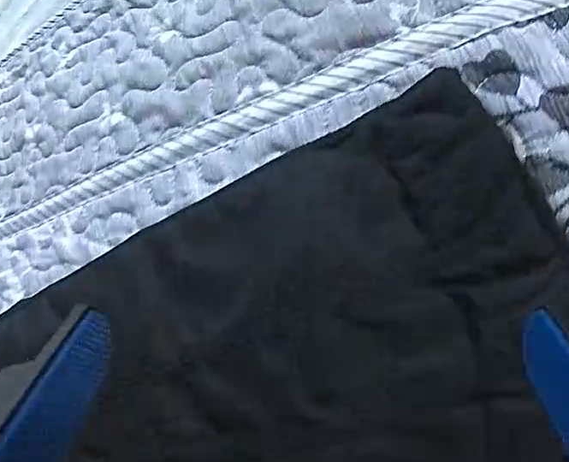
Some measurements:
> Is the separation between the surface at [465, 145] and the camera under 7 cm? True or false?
False.
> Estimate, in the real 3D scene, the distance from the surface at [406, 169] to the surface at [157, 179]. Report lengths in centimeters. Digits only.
13.2
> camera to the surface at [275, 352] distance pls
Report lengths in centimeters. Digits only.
20.3
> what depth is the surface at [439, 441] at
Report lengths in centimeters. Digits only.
17.1
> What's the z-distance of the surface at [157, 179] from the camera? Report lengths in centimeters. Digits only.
26.1
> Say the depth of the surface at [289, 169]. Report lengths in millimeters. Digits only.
214
